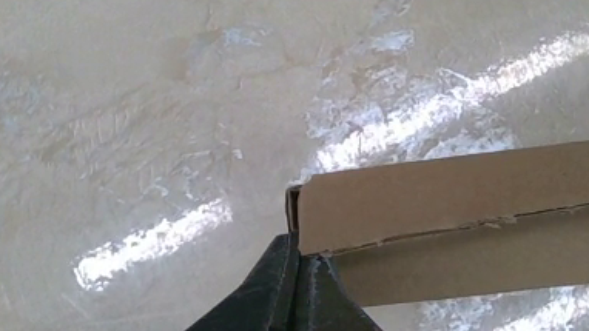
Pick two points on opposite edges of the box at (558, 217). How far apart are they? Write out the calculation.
Real size ≈ 3.4 cm
Edges: (550, 146), (566, 284)
Size in pixels = √((566 - 550)² + (284 - 146)²) = 139 px
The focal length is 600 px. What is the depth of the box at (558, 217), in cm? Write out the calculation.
Depth = focal length · real size / size in pixels = 600 · 3.4 / 139 = 14.7 cm
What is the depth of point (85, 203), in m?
0.29
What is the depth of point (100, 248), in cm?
28.5
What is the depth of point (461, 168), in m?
0.15
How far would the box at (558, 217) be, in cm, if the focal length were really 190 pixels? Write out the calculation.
Depth = focal length · real size / size in pixels = 190 · 3.4 / 139 = 4.6 cm
